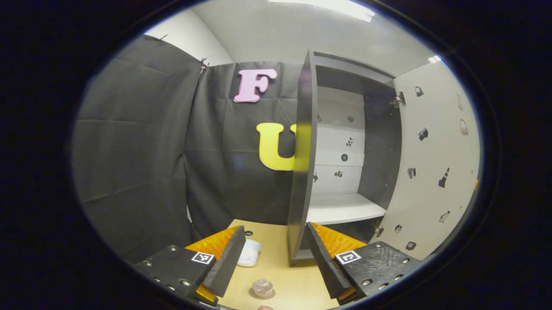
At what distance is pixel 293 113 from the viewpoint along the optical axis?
2.852 ft

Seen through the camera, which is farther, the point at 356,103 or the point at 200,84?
the point at 200,84

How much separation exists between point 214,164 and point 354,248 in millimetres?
926

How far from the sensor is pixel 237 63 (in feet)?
2.799

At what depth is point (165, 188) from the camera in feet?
2.146

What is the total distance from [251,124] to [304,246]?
2.825ft

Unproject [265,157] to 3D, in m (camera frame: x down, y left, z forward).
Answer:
(-0.003, 0.061, 0.868)

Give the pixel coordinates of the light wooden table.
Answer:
(297, 286)

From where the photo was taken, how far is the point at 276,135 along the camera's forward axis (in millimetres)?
863

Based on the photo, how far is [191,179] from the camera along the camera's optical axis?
0.867m

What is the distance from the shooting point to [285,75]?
2.860 feet

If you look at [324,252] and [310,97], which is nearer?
[324,252]

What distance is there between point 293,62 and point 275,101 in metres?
0.486

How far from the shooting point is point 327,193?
69.4 cm

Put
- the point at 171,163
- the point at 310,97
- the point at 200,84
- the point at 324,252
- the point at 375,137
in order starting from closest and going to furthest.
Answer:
the point at 324,252 → the point at 310,97 → the point at 375,137 → the point at 171,163 → the point at 200,84

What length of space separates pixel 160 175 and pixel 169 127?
1.174 feet

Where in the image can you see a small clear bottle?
(262, 287)

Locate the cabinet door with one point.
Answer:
(431,163)

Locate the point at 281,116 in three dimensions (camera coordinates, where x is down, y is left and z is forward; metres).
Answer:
(-0.313, -0.042, 0.870)

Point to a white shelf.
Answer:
[344, 207]

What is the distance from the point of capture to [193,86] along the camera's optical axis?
2.736 ft
